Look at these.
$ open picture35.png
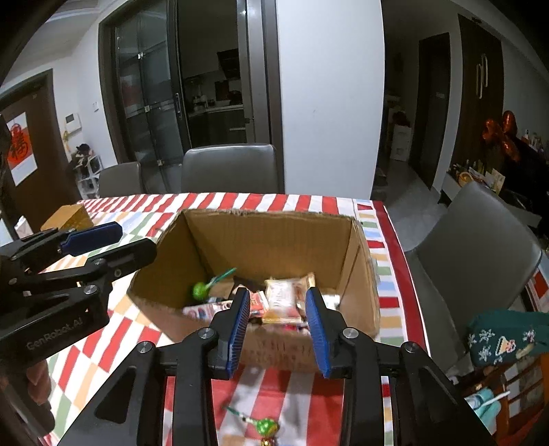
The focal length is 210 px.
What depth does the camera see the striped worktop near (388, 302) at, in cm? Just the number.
30.6

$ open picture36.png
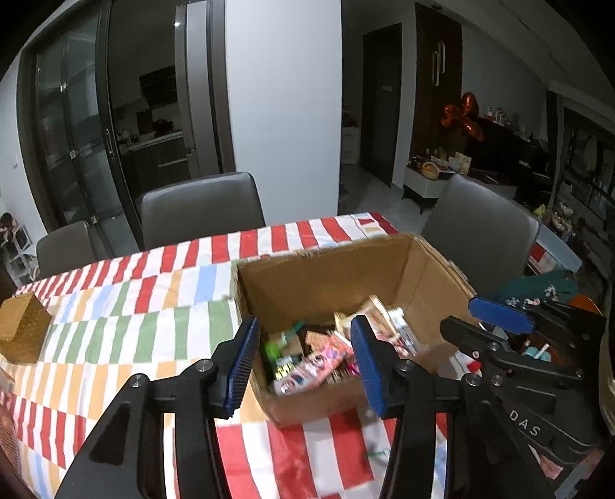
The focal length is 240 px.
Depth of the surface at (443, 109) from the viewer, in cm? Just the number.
178.7

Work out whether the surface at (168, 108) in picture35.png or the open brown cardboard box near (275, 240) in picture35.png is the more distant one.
surface at (168, 108) in picture35.png

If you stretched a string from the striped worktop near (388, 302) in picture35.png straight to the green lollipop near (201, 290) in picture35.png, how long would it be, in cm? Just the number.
30.3

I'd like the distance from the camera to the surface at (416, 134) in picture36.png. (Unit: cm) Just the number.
198.3

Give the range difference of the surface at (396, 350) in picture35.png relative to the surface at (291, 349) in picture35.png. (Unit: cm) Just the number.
-9.1

